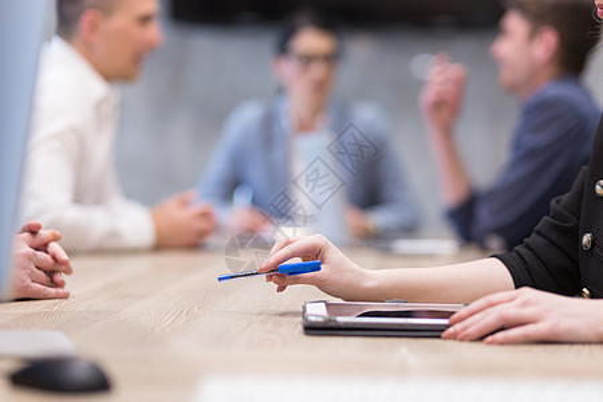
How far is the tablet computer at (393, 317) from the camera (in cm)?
167.3
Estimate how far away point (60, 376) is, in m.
1.399
